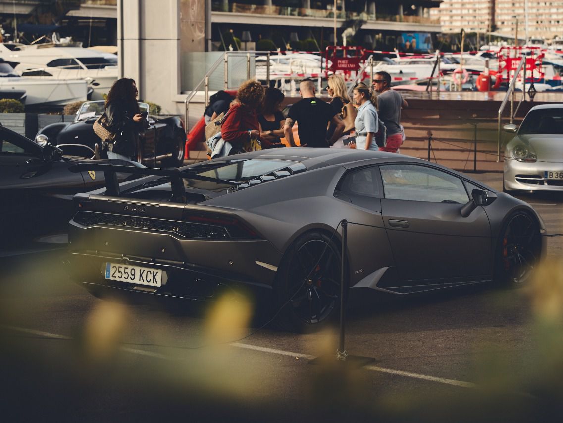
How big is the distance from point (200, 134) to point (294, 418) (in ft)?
56.7

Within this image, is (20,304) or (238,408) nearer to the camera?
(238,408)

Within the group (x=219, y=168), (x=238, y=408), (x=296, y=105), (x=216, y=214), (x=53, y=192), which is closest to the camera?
(x=238, y=408)

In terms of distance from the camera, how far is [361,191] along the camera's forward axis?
6439 mm

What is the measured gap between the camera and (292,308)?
18.9ft

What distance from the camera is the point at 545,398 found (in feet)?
14.1

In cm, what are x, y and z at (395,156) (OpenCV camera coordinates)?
(89, -42, 684)

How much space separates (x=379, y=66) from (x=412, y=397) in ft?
148

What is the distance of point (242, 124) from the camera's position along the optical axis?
9.81 meters

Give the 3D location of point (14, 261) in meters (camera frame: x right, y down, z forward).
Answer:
(-2.46, 0.46, 8.13)

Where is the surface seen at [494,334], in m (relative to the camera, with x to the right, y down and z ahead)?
(1.42, 0.82, 5.88)

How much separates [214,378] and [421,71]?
43054 mm

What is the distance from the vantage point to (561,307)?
11.9ft

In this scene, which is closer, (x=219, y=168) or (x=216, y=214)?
(x=216, y=214)

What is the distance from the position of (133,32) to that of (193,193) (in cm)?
2090

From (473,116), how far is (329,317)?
14.2ft

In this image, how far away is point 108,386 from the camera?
4715 mm

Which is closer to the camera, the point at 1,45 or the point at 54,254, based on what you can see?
the point at 54,254

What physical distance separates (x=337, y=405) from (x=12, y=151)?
4.97 m

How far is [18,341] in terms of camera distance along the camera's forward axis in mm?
5613

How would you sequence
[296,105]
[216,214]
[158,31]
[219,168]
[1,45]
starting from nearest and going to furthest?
[216,214] → [219,168] → [296,105] → [158,31] → [1,45]

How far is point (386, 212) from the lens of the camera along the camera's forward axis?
6.35 meters

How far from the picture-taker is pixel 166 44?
25.8 metres
